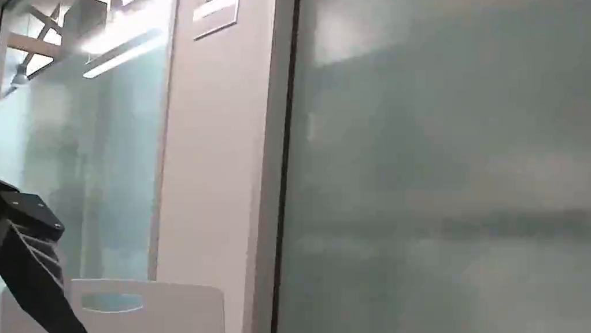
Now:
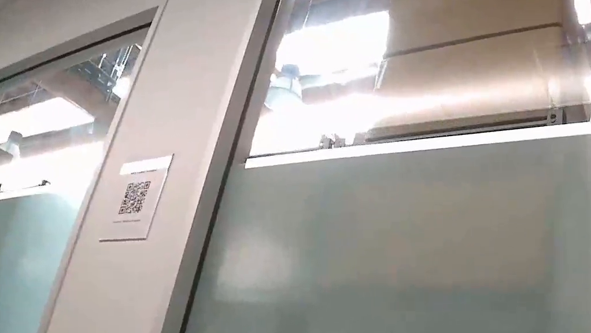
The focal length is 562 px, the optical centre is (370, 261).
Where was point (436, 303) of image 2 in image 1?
[555, 5]
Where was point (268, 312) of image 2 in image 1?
[369, 66]
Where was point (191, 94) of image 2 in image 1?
out of view
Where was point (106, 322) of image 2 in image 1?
[214, 118]
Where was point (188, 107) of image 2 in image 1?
out of view
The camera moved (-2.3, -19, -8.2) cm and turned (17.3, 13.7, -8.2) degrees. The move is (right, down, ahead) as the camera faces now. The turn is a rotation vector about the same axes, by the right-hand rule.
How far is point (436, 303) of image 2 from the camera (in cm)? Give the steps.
Same point in image 1: (555, 5)
Lens distortion: too large to triangulate
Estimated depth ≈ 118.2 cm
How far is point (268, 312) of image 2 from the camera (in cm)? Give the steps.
Same point in image 1: (369, 66)
Lens distortion: small
With the camera's turn undone = (369, 66) rotated by (-17.3, -13.7, 8.2) degrees = (251, 233)
Parallax in y = 233 − 312 = -79 px
Pixels from centre = 233 − 261 = -28 px
Depth = (focal length × move down − pixels from centre × move ahead) ÷ parallax = (562 × (-19) − (-28) × (-8.2)) ÷ (-79) = (-10678 − 229.6) ÷ (-79) = -10907.6 ÷ (-79) = 138.1 cm
